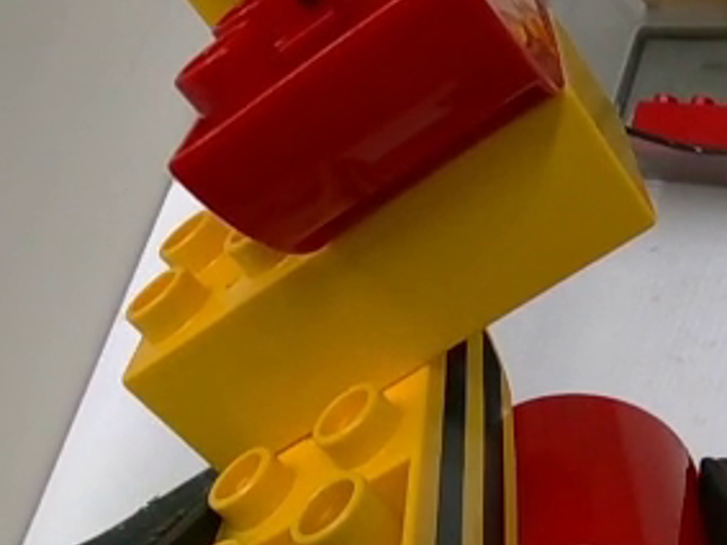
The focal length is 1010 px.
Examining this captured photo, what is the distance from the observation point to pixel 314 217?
10.1cm

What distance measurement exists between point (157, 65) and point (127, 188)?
0.234 ft

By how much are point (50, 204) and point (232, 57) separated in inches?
19.70

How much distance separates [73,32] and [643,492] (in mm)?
512

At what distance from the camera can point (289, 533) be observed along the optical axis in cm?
10.3

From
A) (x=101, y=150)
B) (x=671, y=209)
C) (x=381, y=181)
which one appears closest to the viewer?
(x=381, y=181)

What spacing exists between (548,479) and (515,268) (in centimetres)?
2.8

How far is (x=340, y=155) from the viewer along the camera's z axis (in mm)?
98

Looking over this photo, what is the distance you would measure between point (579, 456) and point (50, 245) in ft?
1.646

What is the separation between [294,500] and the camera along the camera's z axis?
10.9 cm

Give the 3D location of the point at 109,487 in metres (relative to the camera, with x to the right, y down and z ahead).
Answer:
(-0.138, 0.118, 0.569)

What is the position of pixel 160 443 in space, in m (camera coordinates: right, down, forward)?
(-0.107, 0.092, 0.552)

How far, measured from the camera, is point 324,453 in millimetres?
109

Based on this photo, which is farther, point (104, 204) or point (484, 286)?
point (104, 204)

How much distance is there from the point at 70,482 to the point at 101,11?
0.259 metres

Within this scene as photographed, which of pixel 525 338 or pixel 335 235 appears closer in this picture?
pixel 335 235

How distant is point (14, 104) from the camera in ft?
1.817

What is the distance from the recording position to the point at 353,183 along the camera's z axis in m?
0.099

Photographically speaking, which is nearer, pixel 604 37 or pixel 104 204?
pixel 604 37

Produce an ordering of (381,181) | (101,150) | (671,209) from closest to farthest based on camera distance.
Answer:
(381,181)
(671,209)
(101,150)

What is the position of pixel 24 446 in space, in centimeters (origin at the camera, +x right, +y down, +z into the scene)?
(-18.8, 9.8, 59.0)

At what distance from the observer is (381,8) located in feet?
0.304

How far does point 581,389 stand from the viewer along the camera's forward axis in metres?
0.408
